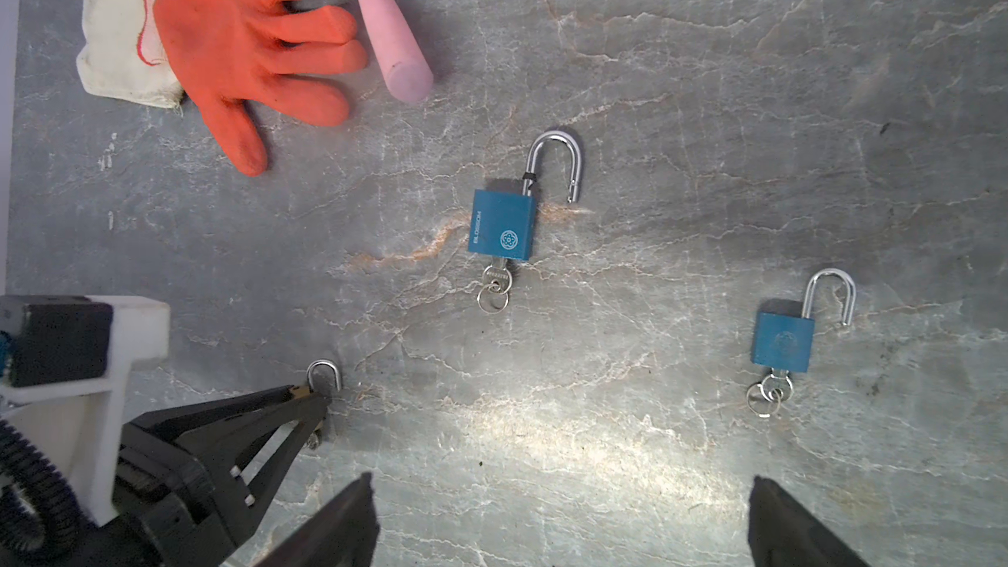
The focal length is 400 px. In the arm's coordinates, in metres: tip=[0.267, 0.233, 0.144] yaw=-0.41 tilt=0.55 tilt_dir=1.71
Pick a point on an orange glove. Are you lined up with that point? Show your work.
Orange glove: at (227, 27)
Spot straight below the gripper: (628, 371)
Error right in the image ≈ -0.269 m
Error up in the image ≈ 0.210 m
Image right, in the arm's axes = (cos(yaw), sin(yaw)) = (cos(-0.41), sin(-0.41)) = (0.917, -0.399)
Image up, in the arm's axes = (-sin(yaw), cos(yaw)) = (0.399, 0.917)
Move = error right × image right + error up × image up = -0.269 × (0.917, -0.399) + 0.210 × (0.399, 0.917) = (-0.163, 0.300) m
New position = tip + move = (0.267, 0.233) + (-0.163, 0.300) = (0.104, 0.533) m
Length of the move = √((-0.163)² + 0.300²) = 0.341 m
Lined up (within 0.02 m)? 0.341 ≥ 0.02, so no
